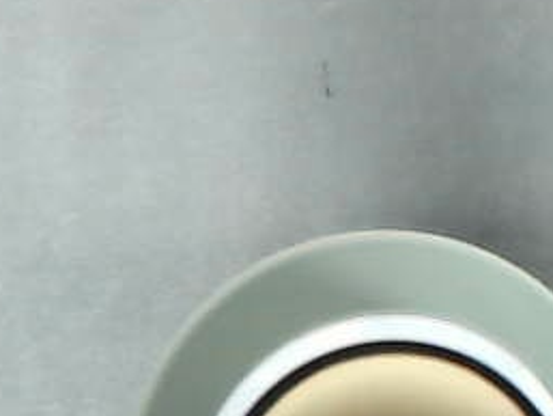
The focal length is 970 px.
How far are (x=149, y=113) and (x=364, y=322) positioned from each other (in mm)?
324

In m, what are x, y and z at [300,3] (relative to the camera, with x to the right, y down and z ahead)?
(0.011, -0.087, 0.424)

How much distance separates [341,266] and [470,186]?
271 mm

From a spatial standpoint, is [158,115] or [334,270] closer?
[334,270]

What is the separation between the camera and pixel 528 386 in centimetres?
10.5

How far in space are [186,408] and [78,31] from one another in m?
0.326

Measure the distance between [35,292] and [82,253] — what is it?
0.079 ft

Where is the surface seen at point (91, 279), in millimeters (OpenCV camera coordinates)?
(-74, 29, 411)

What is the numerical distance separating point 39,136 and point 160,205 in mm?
59

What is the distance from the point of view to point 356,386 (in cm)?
10.6

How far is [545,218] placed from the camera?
38.8cm

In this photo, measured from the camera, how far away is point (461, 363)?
0.353 feet

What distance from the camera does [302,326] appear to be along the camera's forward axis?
5.23 inches

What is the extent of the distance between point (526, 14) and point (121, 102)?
0.174 m

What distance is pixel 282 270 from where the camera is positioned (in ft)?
0.445

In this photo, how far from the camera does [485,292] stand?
0.133m

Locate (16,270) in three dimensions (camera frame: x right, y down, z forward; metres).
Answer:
(-0.105, 0.026, 0.416)

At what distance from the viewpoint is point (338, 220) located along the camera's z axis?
401mm

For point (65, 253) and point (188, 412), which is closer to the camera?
point (188, 412)

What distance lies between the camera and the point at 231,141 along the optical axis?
0.415 meters

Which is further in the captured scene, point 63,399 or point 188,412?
point 63,399
